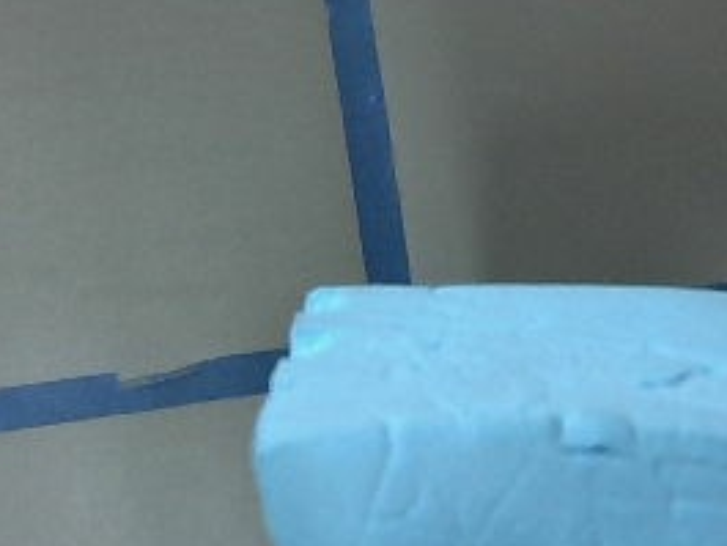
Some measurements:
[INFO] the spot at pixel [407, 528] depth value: 0.14 meters
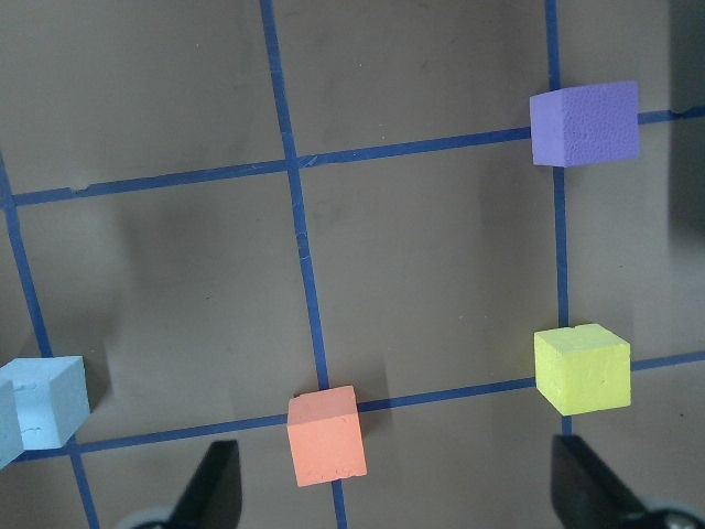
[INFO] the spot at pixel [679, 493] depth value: 0.54 meters
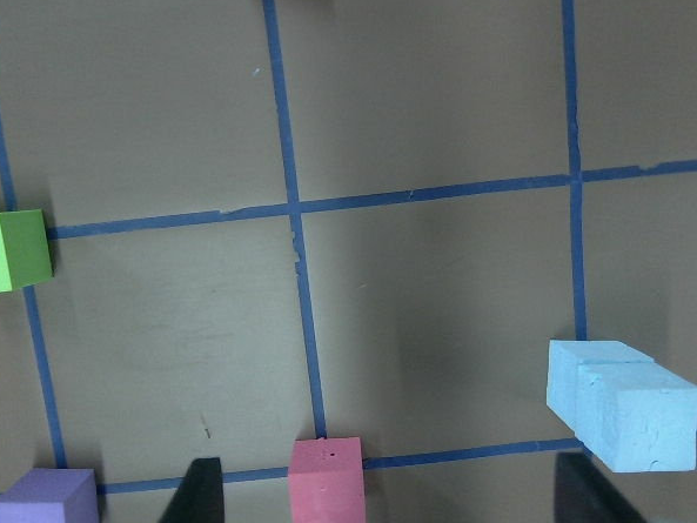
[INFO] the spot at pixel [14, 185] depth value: 0.46 meters
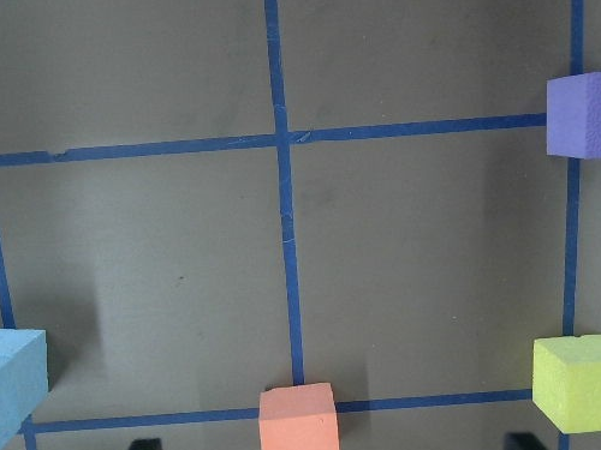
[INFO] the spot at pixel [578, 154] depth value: 0.41 meters
